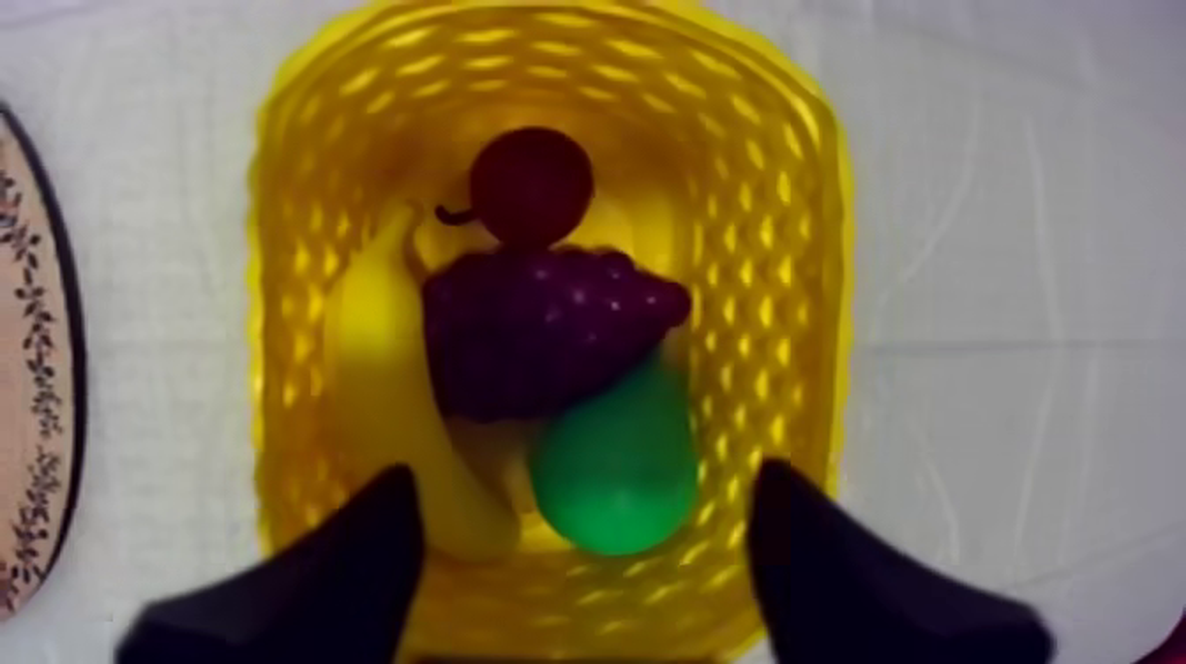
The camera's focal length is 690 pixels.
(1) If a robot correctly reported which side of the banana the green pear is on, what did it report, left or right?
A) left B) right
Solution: B)
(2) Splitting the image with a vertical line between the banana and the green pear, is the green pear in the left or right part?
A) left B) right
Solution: B)
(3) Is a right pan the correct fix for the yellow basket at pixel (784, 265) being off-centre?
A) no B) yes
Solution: B)
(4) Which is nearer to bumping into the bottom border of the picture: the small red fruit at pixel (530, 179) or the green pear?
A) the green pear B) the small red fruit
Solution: A)
